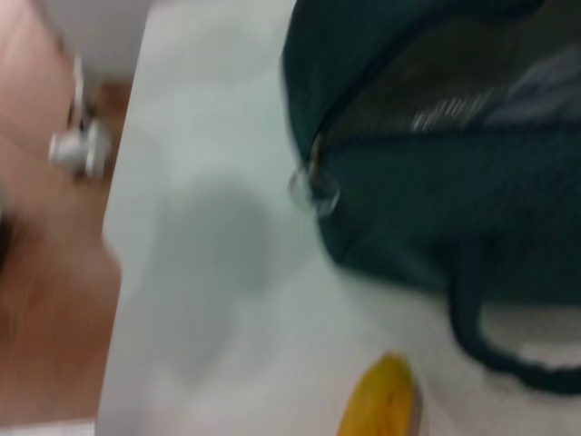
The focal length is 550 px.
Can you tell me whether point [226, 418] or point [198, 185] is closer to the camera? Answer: The closer one is point [226, 418].
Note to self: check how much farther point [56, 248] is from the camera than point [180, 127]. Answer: Point [56, 248] is farther by 1.086m.
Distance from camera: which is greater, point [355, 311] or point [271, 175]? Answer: Point [271, 175] is more distant.
